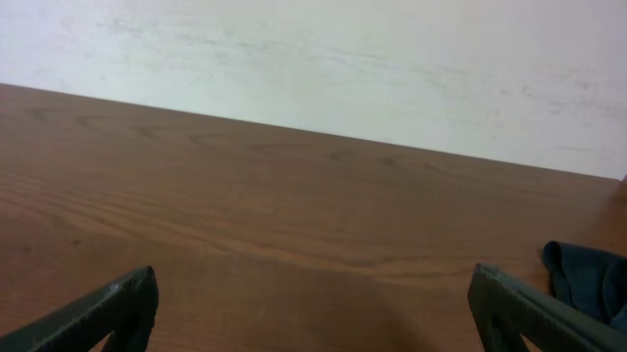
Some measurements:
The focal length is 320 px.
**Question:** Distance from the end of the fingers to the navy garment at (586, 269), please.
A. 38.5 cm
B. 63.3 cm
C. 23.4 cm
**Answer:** A

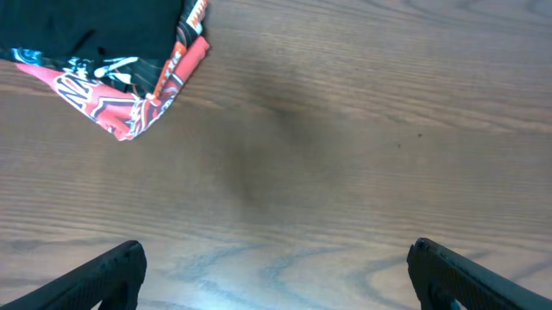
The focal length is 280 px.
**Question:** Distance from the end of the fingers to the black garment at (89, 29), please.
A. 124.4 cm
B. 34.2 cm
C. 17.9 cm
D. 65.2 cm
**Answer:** B

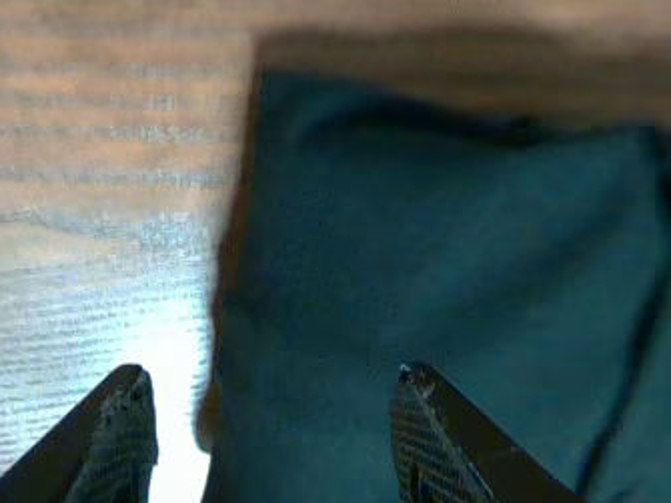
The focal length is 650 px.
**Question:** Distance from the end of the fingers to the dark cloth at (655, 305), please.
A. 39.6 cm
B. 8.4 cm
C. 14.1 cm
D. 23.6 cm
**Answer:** C

